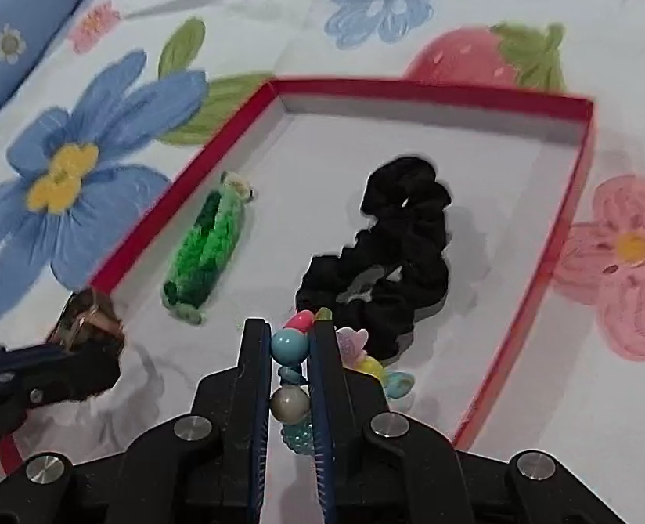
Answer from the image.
The spot at pixel <376, 286> sits 7.5 inches from the camera.
The distance from the camera to the spot at pixel <109, 339> comes out to 7.4 inches.
Measured from the camera, the closer of the spot at pixel <251, 452> and the spot at pixel <608, 221> is the spot at pixel <251, 452>.
In this photo, of the spot at pixel <109, 256> and the spot at pixel <575, 57>, the one closer to the camera is the spot at pixel <575, 57>.
The distance of the spot at pixel <263, 246> from the spot at pixel <376, 286> is about 3.3 inches.
The spot at pixel <263, 246> appears at a camera distance of 9.9 inches.
